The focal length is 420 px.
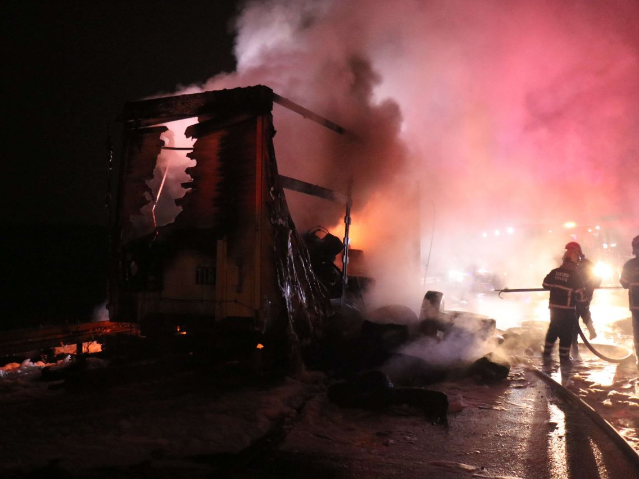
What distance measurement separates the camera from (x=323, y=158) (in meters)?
8.46

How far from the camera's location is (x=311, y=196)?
8.45 meters

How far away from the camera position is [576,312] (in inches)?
264

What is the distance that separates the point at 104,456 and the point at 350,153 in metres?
6.95

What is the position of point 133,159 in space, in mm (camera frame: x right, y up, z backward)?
(-2475, 1071, -5602)

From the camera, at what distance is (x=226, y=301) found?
189 inches

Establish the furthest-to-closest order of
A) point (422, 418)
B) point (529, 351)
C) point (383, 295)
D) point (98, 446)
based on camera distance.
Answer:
point (383, 295) > point (529, 351) > point (422, 418) > point (98, 446)

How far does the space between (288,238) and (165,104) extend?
2286 millimetres

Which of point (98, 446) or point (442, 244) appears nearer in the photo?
point (98, 446)

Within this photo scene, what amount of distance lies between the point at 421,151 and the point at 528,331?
4.96 m

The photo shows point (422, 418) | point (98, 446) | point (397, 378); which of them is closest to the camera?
point (98, 446)

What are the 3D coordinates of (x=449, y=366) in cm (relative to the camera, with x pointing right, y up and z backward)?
(161, -157, -526)

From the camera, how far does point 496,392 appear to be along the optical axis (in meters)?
4.70

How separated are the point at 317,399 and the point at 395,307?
288 cm

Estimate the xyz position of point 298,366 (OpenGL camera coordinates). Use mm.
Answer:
(-247, -1459, -4857)

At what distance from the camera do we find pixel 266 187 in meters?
4.83

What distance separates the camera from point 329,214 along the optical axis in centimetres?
868

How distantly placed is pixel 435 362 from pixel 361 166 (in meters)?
4.59

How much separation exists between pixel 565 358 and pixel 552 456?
3.65 m

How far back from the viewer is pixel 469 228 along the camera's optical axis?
27.5 m

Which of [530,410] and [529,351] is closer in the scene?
[530,410]

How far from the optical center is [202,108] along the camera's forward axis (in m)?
5.10
